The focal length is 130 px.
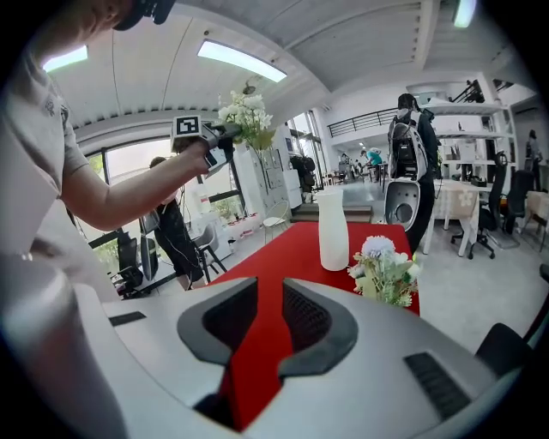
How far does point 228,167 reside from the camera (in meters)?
2.970

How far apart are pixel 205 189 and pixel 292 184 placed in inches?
87.63

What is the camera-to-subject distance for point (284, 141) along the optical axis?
3.889 metres

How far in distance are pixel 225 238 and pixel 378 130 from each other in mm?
8503

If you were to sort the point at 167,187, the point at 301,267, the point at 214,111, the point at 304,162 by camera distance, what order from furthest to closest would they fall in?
the point at 304,162, the point at 214,111, the point at 301,267, the point at 167,187

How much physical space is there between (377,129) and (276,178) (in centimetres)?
678.4

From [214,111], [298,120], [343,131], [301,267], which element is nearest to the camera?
[301,267]

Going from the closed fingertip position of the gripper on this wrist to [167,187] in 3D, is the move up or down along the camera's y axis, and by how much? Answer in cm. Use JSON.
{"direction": "up", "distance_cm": 12.1}

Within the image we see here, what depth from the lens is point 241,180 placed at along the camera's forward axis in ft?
9.917

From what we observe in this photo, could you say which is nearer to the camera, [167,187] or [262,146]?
[167,187]

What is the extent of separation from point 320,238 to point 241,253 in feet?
6.934

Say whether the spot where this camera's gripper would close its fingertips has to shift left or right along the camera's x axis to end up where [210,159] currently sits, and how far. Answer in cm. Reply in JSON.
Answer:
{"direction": "left", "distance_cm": 15.0}

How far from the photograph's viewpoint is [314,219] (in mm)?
2920

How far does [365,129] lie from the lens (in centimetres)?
533.4

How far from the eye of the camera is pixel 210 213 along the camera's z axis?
2.055 metres

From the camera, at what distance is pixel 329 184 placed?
19.449ft

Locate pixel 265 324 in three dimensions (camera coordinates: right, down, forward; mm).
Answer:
(-16, 250, 250)

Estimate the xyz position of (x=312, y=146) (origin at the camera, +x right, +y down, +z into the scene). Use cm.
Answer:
(162.6, -286.1, 474.6)

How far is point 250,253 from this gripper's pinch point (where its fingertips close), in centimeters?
219.3

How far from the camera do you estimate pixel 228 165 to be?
296.6 cm

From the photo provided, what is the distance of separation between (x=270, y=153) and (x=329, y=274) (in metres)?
3.031

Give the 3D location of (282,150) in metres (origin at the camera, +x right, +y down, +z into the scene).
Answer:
(0.274, -1.782, 3.251)

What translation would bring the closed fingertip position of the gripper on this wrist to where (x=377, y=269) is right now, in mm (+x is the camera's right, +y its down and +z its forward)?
(221, 55, 104)

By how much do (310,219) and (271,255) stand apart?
2.614 meters

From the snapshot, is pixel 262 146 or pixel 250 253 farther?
pixel 250 253

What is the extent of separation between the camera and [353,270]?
26.5cm

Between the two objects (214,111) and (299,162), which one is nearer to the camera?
(214,111)
